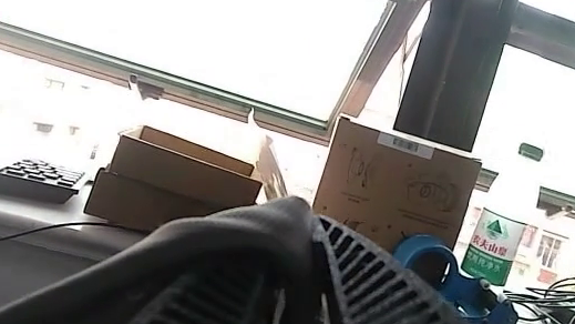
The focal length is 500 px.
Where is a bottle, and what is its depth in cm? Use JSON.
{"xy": [493, 250], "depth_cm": 55.1}
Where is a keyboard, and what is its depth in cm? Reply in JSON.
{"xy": [31, 178], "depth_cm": 57.8}
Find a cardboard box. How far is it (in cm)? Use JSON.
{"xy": [402, 182], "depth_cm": 56.9}
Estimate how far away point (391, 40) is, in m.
0.78
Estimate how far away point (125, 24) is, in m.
0.94
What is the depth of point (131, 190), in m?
0.53
